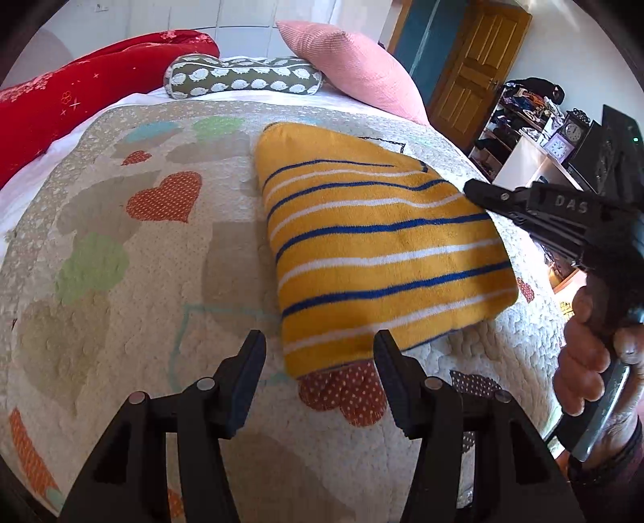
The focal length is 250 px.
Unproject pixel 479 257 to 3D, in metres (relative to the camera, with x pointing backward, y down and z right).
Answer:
(-0.157, -0.010, 0.119)

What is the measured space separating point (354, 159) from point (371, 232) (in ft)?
0.33

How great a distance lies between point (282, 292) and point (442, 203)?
0.458ft

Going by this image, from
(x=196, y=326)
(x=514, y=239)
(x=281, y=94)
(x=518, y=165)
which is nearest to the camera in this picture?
(x=196, y=326)

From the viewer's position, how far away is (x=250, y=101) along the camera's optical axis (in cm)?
42.1

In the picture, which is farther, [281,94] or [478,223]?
[281,94]

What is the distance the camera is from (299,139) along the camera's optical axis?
231mm

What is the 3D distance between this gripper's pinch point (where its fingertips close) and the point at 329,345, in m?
0.008

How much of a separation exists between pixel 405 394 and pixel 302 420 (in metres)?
0.09

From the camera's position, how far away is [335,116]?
44.6cm

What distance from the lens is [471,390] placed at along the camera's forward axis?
0.16m

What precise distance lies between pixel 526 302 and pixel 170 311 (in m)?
0.40

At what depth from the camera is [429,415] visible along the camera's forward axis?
0.06 m

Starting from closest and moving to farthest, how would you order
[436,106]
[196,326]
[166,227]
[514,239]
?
1. [196,326]
2. [166,227]
3. [514,239]
4. [436,106]

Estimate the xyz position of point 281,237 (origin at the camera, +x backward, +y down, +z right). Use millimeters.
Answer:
(-163, -22, -26)

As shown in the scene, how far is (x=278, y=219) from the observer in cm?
17.3

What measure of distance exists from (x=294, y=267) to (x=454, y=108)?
3030 millimetres

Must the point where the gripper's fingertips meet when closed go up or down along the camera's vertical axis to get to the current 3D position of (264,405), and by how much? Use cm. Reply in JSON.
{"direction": "down", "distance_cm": 4.7}

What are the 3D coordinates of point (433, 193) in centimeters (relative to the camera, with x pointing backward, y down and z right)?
(-18.2, -6.3, 9.3)

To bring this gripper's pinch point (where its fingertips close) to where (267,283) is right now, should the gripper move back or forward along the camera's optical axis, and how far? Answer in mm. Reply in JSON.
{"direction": "forward", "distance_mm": 58}

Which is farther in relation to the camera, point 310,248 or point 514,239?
point 514,239

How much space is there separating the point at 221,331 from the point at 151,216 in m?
0.15

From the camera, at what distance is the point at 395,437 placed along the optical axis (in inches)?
5.19

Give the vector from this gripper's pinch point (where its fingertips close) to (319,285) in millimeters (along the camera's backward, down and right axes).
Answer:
(-6, -27, 0)

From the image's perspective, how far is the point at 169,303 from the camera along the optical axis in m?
0.16

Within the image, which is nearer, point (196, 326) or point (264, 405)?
point (264, 405)

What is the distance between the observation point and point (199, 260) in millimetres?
188
